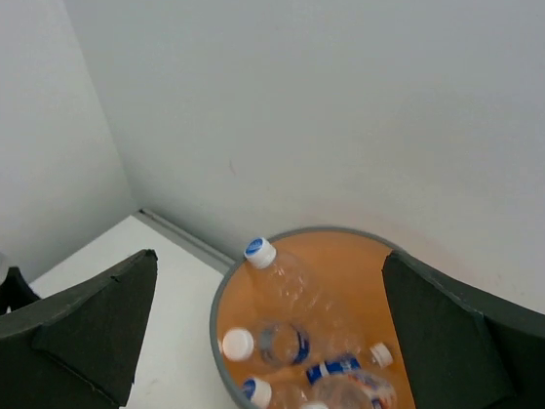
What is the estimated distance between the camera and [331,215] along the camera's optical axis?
0.562 metres

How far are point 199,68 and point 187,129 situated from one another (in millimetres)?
131

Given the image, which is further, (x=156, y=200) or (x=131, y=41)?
(x=156, y=200)

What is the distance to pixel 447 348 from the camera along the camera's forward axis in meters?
0.096

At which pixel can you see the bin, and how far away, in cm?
(219,306), 39.8 cm

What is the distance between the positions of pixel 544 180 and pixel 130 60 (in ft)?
2.124

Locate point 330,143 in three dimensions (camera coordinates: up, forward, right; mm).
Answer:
(78, 495, 74)

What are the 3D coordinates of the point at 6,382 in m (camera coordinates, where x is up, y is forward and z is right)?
(-0.030, 0.065, -0.045)

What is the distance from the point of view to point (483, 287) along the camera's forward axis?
46.3 cm

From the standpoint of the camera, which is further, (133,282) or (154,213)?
(154,213)

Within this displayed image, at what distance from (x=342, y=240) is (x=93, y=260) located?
54.5cm

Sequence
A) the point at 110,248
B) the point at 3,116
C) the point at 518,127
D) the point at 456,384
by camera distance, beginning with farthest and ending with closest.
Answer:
1. the point at 110,248
2. the point at 3,116
3. the point at 518,127
4. the point at 456,384

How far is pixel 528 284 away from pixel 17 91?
2.830 feet

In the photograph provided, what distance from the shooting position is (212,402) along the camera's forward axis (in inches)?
22.12

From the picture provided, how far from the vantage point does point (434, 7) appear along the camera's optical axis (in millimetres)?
337

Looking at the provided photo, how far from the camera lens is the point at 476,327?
82mm

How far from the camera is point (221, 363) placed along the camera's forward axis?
355 millimetres

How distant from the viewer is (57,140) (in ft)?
2.608
